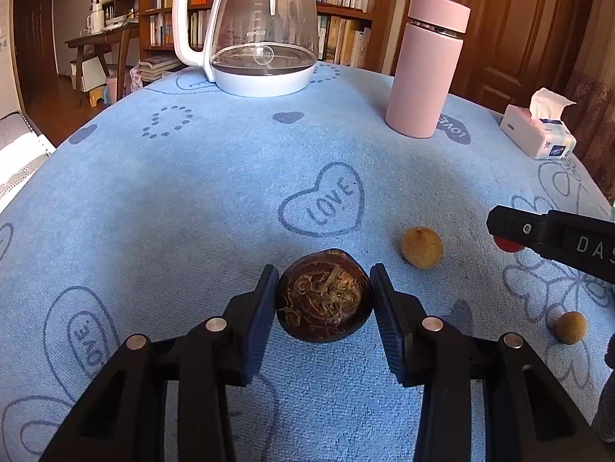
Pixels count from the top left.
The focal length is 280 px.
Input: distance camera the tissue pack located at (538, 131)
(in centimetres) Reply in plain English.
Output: Measured from the camera, the tissue pack located at (538, 131) is 30.3 cm away.
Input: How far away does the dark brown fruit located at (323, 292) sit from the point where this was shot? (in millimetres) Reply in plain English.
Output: Along the camera's viewing axis, the dark brown fruit located at (323, 292) is 101 mm out.
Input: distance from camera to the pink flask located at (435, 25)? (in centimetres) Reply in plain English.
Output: The range from the camera to the pink flask located at (435, 25) is 21.5 cm.
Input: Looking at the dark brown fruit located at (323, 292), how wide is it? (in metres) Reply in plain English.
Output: Edge to edge, the dark brown fruit located at (323, 292) spans 0.038 m.
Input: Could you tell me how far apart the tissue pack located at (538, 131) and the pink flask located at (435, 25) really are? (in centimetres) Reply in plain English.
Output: Between the tissue pack located at (538, 131) and the pink flask located at (435, 25), the distance is 23.1 cm.
